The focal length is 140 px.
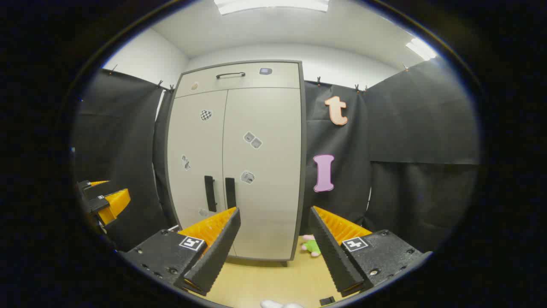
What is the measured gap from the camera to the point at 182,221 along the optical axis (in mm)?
437

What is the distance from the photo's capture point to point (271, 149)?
1.387ft

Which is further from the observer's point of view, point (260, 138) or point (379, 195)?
point (379, 195)

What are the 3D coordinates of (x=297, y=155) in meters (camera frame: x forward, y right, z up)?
(0.423, 0.072, 0.008)

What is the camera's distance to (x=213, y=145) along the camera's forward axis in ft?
1.409

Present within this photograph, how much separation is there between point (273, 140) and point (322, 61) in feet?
4.206

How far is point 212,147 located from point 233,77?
0.314 m

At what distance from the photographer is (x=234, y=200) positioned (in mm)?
414

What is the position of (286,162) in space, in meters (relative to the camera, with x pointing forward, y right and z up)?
(0.425, 0.036, -0.018)

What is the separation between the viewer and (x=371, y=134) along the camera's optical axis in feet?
3.091

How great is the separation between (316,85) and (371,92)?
525mm

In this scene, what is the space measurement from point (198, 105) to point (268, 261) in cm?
85.2

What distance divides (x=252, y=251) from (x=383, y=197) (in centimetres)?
102.6

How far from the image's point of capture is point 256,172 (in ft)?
1.401

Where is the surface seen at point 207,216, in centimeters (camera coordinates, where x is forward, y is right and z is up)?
(44.4, -26.2, -26.3)

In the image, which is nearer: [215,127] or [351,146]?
[215,127]

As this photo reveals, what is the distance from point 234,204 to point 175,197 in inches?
10.53

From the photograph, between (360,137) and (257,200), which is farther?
(360,137)

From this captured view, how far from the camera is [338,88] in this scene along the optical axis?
100.0 cm

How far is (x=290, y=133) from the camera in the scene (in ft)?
1.380

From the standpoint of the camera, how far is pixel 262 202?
0.436 metres
